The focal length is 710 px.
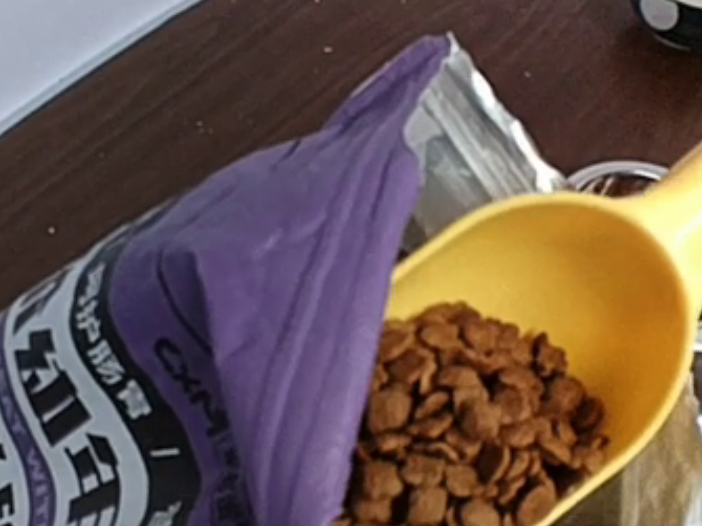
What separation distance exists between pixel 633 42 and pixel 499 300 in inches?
21.88

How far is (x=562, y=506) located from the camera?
0.124 m

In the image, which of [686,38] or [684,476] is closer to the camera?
[684,476]

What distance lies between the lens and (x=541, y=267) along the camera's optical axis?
14.4cm

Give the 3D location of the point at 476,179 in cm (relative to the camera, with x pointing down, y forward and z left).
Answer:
(-2.0, 17.1, -3.1)

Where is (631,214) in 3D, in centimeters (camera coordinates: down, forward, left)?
(-0.9, 12.8, -5.4)

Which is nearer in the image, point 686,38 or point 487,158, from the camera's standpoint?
point 487,158

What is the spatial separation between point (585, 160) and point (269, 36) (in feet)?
0.980

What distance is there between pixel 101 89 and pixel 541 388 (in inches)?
21.15

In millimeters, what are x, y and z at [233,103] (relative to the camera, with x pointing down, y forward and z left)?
(-129, 554, 94)

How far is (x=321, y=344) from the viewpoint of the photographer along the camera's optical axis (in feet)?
0.309

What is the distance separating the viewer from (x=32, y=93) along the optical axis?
580 millimetres

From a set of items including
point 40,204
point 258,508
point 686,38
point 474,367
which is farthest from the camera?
point 686,38

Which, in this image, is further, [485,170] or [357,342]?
[485,170]

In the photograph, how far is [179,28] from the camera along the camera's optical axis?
628 millimetres

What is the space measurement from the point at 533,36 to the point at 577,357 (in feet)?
1.726

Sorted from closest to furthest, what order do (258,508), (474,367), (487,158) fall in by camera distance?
1. (258,508)
2. (474,367)
3. (487,158)

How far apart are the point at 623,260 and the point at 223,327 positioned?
0.081 meters

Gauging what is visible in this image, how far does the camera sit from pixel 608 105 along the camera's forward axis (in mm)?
547

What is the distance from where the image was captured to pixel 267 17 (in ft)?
2.072

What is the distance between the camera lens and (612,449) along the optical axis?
0.130m

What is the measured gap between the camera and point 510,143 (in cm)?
17.0

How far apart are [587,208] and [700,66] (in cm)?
56.3
